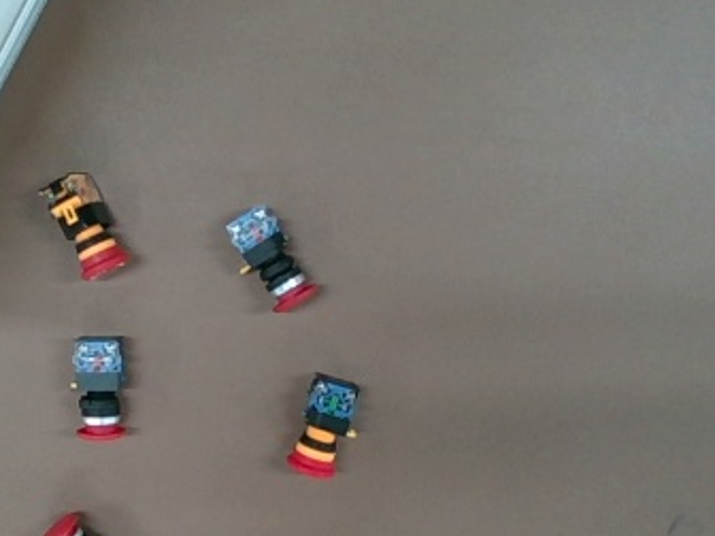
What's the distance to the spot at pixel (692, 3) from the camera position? ~66.0 cm.
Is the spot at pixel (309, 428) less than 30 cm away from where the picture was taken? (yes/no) No.
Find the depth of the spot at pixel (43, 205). ~60.3 cm.
